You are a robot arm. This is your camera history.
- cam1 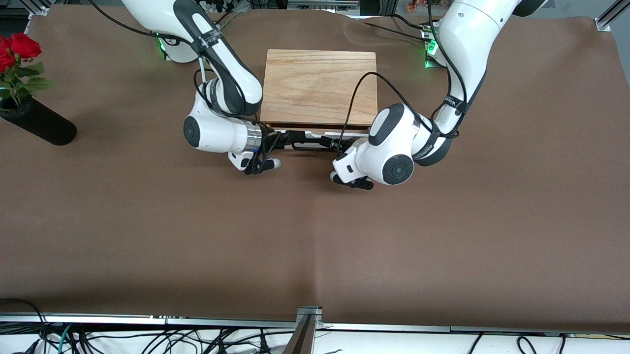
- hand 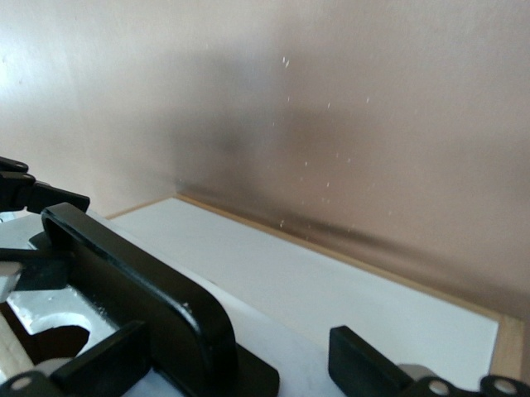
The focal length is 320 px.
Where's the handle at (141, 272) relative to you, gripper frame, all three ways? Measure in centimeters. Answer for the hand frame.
left 3.0 cm, up 4.3 cm, back 5.7 cm
